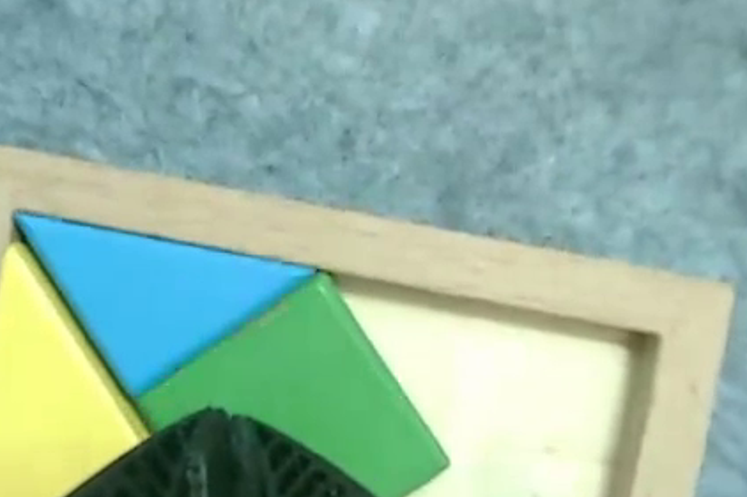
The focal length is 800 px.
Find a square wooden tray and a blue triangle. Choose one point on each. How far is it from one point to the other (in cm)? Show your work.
Square wooden tray: at (562, 370), depth ≈ 12.8 cm
Blue triangle: at (151, 299), depth ≈ 12.7 cm
Difference in the image plane ≈ 6.7 cm
Depth difference = 12.8 - 12.7 = 0.1 cm
Straight-line distance = sqrt(difference in the image plane^2 + depth difference^2) = sqrt(6.7^2 + 0.1^2) = 6.7 cm
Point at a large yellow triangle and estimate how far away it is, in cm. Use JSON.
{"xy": [53, 420], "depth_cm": 13.0}
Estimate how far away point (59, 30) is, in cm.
13.7
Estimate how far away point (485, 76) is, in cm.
13.0
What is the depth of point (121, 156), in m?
0.136
